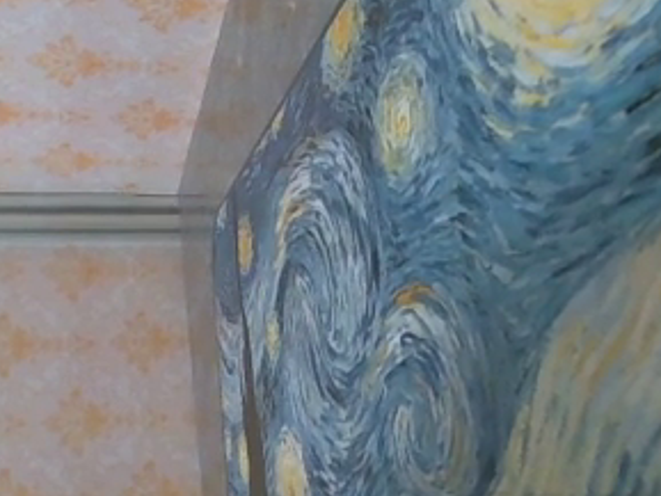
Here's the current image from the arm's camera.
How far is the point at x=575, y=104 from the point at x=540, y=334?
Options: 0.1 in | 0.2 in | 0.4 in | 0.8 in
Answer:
0.8 in
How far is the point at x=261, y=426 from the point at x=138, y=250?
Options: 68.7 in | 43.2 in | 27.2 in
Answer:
27.2 in
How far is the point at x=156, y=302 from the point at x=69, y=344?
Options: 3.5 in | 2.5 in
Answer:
3.5 in
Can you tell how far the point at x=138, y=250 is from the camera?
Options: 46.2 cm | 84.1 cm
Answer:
84.1 cm
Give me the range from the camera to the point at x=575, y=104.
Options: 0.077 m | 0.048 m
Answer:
0.077 m
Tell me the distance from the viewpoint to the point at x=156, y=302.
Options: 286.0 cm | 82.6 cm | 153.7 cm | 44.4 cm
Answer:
82.6 cm
